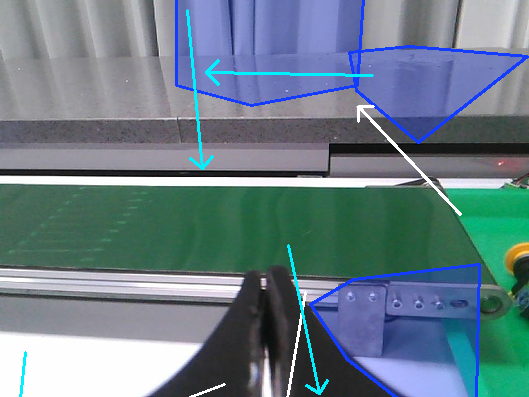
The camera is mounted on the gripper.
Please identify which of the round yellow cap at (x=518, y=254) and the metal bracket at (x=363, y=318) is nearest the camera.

metal bracket

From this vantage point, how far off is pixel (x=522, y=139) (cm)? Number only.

54.3

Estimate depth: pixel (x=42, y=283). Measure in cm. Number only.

33.0

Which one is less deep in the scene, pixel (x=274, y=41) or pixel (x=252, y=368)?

pixel (x=252, y=368)

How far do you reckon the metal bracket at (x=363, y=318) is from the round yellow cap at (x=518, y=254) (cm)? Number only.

18.2

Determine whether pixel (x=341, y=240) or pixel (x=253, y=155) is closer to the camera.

pixel (x=341, y=240)

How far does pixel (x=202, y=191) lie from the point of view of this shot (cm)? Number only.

42.9

